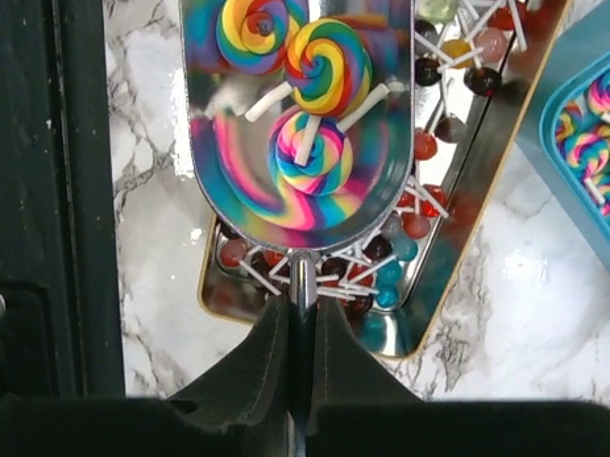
What's the distance to the spot at (422,286) from the camera position?
27.6 centimetres
Check the photo: how much farther is the spot at (200,350) than the spot at (438,50)?
8.5 centimetres
What distance is the spot at (460,185) from the camera at?
26.2 centimetres
How far is the spot at (438,50) to the spot at (200,350)?
21.9 centimetres
What's the distance to the spot at (345,80) from the camera position?
13.0 centimetres
Depth to the spot at (319,15), please.
12.6 centimetres
How far into the scene is the spot at (57,332), counting from the camera?
32.0 centimetres
